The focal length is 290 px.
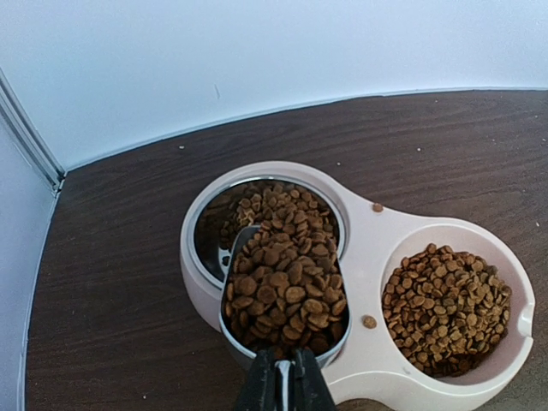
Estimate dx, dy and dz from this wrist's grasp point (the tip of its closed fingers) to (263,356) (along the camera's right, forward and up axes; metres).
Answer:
(-0.007, -0.008, 0.007)

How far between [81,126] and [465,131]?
57.7 cm

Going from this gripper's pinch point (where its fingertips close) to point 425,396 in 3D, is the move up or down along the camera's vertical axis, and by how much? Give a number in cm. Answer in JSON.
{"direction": "down", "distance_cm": 5.6}

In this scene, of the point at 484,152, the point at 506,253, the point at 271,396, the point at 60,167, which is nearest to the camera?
the point at 271,396

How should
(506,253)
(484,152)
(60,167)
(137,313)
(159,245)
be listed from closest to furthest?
(506,253)
(137,313)
(159,245)
(484,152)
(60,167)

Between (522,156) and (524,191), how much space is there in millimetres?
82

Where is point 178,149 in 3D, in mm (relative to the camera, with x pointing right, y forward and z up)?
(-138, 364, 87)

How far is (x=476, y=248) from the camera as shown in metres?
0.199

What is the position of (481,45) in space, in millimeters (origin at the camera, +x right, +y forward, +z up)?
(382, 393, 322)

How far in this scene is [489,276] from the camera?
173 mm

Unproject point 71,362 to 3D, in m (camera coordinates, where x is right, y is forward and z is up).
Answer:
(-0.196, 0.195, -0.138)

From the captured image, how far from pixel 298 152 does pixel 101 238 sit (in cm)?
25.2

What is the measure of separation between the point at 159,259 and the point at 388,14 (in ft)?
1.466

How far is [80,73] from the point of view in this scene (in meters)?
0.297

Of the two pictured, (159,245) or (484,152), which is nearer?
(159,245)

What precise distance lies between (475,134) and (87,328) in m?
0.541

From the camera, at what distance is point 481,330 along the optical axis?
167 millimetres

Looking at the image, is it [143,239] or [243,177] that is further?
[143,239]

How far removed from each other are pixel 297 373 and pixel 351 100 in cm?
41.1

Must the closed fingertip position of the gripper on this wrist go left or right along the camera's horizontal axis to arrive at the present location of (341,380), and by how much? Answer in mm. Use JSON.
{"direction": "right", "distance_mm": 33}

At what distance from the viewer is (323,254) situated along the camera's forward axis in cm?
14.3

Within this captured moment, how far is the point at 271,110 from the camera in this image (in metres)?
0.410

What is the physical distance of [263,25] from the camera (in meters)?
0.326

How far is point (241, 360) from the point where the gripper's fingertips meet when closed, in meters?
0.019

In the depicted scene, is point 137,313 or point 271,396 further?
point 137,313

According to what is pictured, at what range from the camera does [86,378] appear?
18.7 centimetres

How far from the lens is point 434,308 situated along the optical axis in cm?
17.7
